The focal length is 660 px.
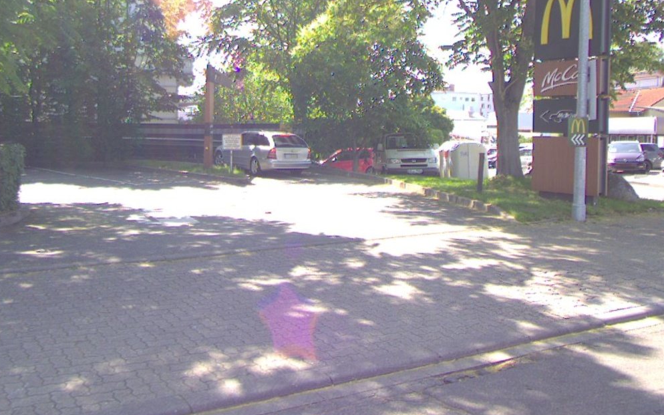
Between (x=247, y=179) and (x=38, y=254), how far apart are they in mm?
11587

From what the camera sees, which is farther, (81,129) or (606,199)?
(81,129)

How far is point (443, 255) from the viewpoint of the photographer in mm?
8215

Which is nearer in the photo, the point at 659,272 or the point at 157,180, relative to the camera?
the point at 659,272

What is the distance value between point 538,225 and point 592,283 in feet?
11.5

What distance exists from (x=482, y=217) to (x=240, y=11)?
15.8 meters

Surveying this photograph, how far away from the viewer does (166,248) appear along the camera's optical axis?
25.0 ft

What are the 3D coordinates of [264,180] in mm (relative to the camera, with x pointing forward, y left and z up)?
(18499, 1941, 743)

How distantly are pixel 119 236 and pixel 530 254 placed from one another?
5.15 meters

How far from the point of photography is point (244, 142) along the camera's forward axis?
21.2 meters

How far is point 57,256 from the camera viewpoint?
6851 millimetres

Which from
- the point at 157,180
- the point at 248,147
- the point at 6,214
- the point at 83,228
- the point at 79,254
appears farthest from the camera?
the point at 248,147

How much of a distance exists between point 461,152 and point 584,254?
15.9m

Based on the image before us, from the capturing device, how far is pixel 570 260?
27.1ft

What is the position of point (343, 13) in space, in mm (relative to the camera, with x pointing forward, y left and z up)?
(16825, -291, 4832)

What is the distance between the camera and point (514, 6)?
596 inches

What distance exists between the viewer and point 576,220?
37.6 ft

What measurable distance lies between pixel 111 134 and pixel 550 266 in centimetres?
1836

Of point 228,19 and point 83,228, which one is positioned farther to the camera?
point 228,19

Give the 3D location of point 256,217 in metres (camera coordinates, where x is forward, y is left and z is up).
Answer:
(10.54, 1.21, -0.16)

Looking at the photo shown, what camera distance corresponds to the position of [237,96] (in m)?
29.7

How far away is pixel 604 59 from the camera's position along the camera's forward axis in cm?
1618

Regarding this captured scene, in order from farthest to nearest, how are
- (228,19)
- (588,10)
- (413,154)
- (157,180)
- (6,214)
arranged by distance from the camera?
1. (228,19)
2. (413,154)
3. (157,180)
4. (588,10)
5. (6,214)
